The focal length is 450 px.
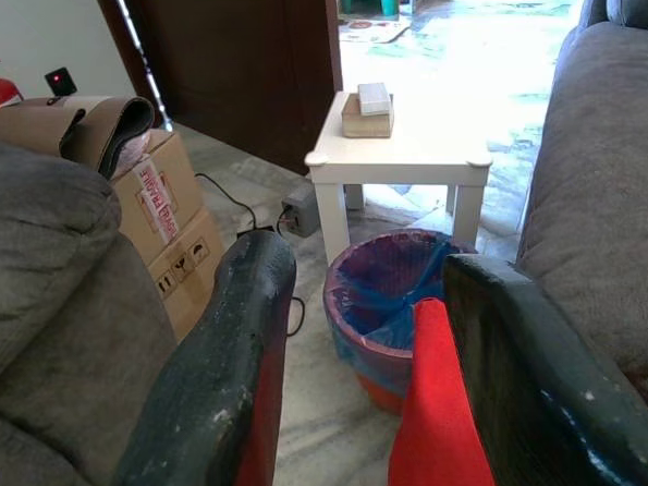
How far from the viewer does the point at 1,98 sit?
120.9 cm

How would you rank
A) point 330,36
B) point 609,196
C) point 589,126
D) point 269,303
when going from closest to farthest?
point 269,303
point 609,196
point 589,126
point 330,36

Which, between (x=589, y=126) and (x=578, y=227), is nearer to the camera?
(x=578, y=227)

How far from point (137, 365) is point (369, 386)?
396 mm

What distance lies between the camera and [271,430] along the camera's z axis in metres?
0.07

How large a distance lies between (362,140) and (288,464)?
25.17 inches

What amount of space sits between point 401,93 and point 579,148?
0.66 meters

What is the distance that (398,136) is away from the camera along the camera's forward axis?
2.941 feet

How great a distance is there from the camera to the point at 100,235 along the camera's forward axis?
1.651ft

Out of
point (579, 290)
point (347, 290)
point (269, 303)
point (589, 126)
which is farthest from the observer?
point (347, 290)

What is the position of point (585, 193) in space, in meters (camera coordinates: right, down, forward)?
(0.226, -0.043, 0.371)

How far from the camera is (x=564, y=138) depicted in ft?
1.51

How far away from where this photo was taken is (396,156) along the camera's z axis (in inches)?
33.35

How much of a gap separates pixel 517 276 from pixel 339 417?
83.6cm

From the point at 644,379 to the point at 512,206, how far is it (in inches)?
39.58

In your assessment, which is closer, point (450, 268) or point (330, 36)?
point (450, 268)

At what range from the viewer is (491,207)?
1228mm

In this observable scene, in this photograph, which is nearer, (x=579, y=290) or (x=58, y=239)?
(x=579, y=290)

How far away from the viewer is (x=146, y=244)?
84.7cm

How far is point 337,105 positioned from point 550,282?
79.9 centimetres

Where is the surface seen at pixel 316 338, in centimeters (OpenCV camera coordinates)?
(-1.7, 21.2, 98.4)

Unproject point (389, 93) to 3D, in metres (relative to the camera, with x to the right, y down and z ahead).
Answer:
(0.140, -0.321, 0.934)

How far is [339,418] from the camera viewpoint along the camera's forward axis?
0.85 meters
